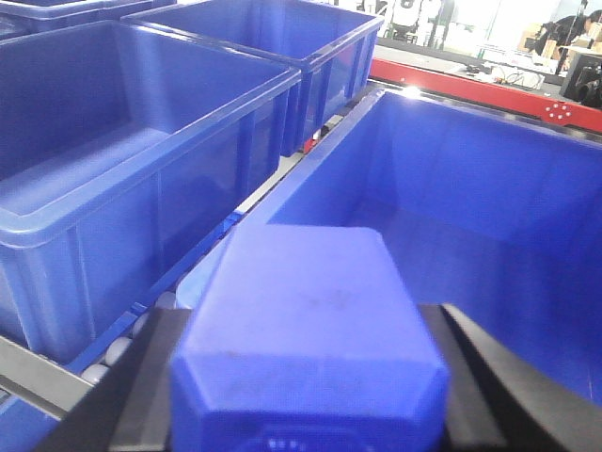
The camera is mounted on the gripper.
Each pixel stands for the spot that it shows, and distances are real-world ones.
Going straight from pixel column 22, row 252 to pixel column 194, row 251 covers 23.9 cm.
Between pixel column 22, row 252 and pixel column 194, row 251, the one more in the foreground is pixel column 22, row 252.
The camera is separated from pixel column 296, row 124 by 74.2 cm.
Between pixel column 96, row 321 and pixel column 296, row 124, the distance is 43.3 cm.
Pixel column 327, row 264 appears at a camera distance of 9.7 cm.
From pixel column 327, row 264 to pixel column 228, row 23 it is 105.2 cm.
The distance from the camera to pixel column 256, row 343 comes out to 6.9 cm.
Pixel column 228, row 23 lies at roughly 104.2 cm from the camera.
